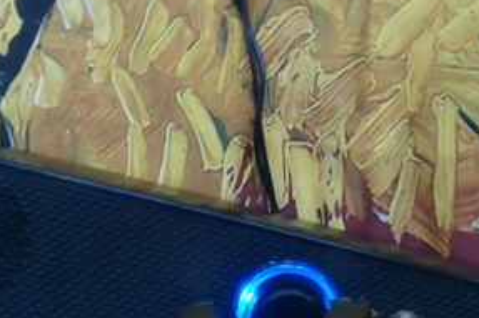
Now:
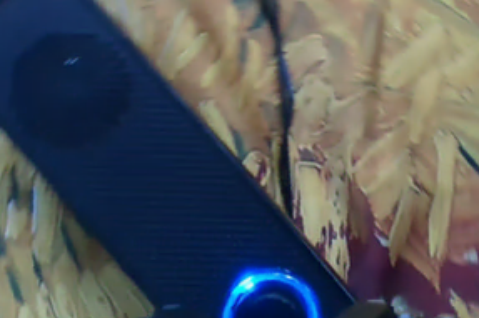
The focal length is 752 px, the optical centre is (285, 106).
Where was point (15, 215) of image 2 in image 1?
hidden
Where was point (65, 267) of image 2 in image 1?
out of view
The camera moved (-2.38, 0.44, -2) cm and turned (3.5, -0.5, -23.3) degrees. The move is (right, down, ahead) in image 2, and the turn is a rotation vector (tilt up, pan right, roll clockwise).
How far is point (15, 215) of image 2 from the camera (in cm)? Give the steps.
Same point in image 1: hidden, so can't triangulate
Depth by eye ~ 31.9 cm
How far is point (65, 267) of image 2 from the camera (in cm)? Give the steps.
Same point in image 1: out of view, so can't triangulate
Depth by eye ~ 32.0 cm
